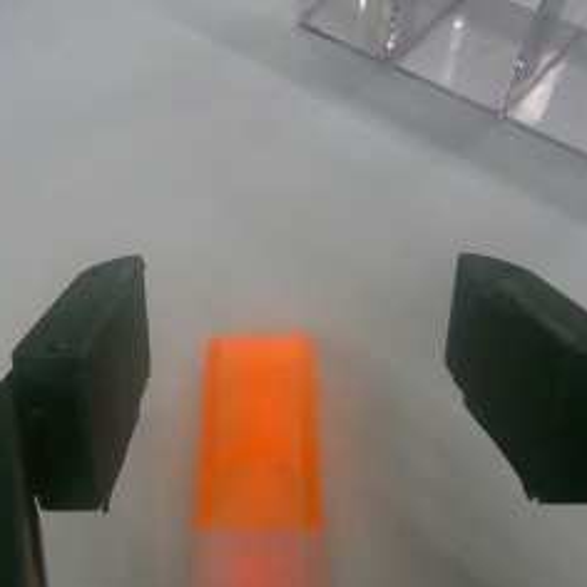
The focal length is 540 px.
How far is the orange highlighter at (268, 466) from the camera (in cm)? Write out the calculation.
Real size ≈ 2.3 cm
Edge pixels: (200, 466), (317, 466)
Size in the image = 317 − 200 = 117 px
Distance = focal length × real size ÷ size in the image = 540 × 2.3 ÷ 117 = 10.6 cm
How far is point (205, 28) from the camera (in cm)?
20.1
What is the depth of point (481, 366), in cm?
9.2
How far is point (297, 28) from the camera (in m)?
0.197
